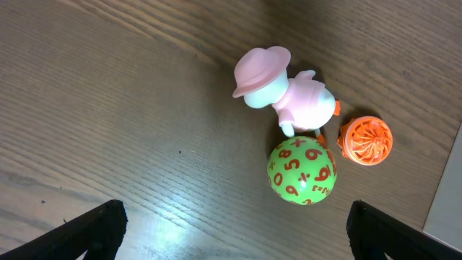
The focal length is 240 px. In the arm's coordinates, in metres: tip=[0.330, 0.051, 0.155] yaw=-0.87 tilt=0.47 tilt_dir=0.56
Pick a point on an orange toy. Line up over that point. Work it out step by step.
Orange toy: pixel (364, 141)
Spot straight below the gripper: (220, 161)
Error right in the picture ≈ 0.148 m
Error up in the picture ≈ 0.025 m
Picture right, in the arm's axes = (cos(yaw), sin(yaw)) = (cos(-0.87), sin(-0.87)) = (0.645, -0.764)
Picture up, in the arm's axes = (-sin(yaw), cos(yaw)) = (0.764, 0.645)
Move = error right * picture right + error up * picture up = 0.148 * (0.645, -0.764) + 0.025 * (0.764, 0.645) = (0.115, -0.097) m
New position = tip + move = (0.330, 0.051) + (0.115, -0.097) = (0.445, -0.046) m
Distance to move = sqrt(0.115^2 + (-0.097)^2) = 0.150 m
Already lined up (within 0.02 m)? 0.150 >= 0.02, so no
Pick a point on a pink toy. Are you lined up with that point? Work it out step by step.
Pink toy: pixel (305, 105)
Spot straight below the gripper: (220, 161)
Error right in the picture ≈ 0.078 m
Error up in the picture ≈ 0.060 m
Picture right, in the arm's axes = (cos(yaw), sin(yaw)) = (cos(-0.87), sin(-0.87)) = (0.645, -0.764)
Picture up, in the arm's axes = (-sin(yaw), cos(yaw)) = (0.764, 0.645)
Move = error right * picture right + error up * picture up = 0.078 * (0.645, -0.764) + 0.060 * (0.764, 0.645) = (0.096, -0.021) m
New position = tip + move = (0.330, 0.051) + (0.096, -0.021) = (0.426, 0.030) m
Distance to move = sqrt(0.096^2 + (-0.021)^2) = 0.098 m
Lined up (within 0.02 m)? 0.098 >= 0.02, so no
